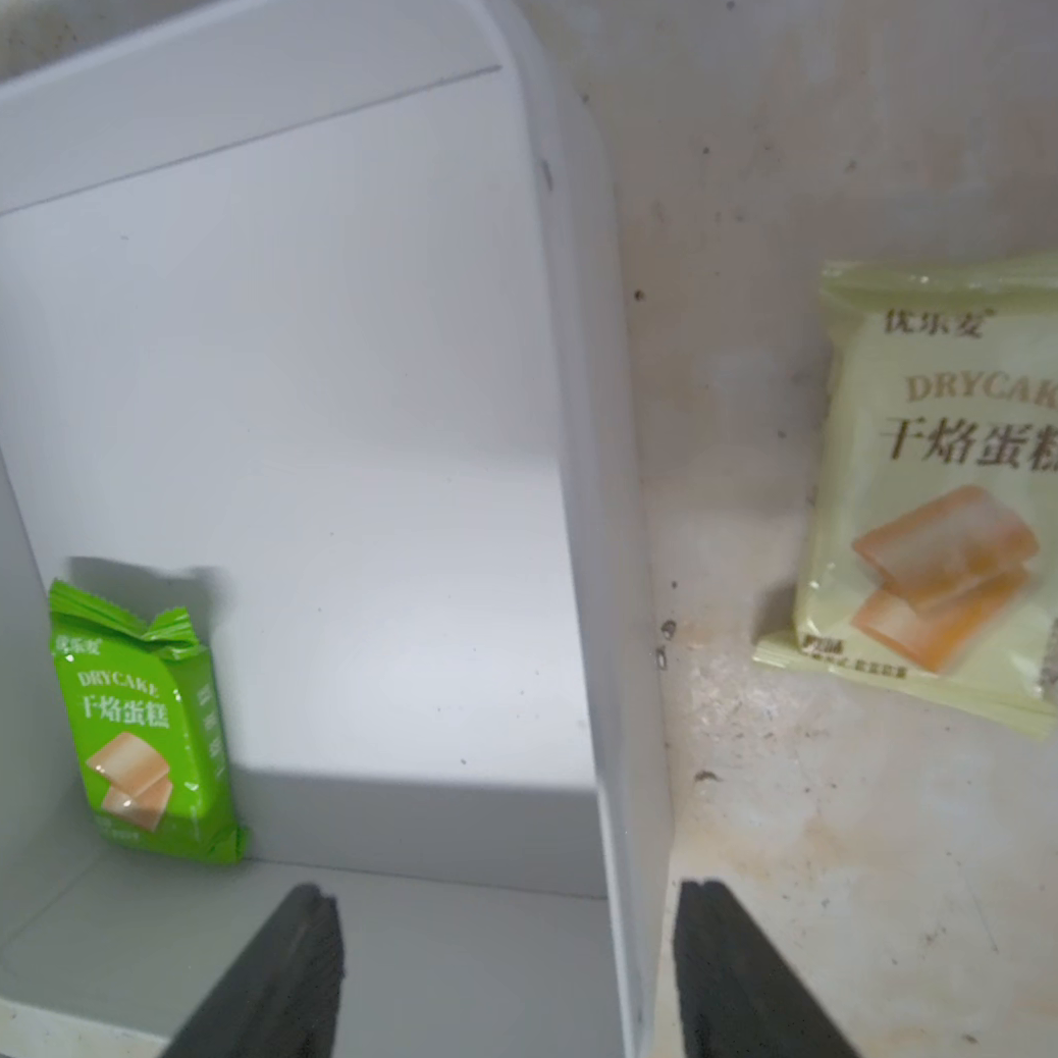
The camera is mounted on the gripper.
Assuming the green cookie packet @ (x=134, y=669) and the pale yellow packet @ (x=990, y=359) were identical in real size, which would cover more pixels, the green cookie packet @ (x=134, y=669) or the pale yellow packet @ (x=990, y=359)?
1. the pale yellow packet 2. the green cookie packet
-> 1. the pale yellow packet
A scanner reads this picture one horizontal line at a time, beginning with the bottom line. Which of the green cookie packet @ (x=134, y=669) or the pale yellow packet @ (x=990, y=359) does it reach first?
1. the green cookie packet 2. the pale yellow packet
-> 1. the green cookie packet
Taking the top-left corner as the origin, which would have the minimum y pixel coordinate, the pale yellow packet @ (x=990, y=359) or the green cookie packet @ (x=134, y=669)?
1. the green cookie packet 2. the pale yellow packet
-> 2. the pale yellow packet
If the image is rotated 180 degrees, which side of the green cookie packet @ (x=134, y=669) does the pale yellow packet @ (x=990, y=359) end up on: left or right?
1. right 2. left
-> 2. left
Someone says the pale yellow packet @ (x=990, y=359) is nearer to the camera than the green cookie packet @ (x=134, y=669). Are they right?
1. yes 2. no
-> 1. yes
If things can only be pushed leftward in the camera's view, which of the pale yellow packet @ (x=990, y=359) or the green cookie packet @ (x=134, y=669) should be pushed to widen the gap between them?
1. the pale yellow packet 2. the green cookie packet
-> 2. the green cookie packet
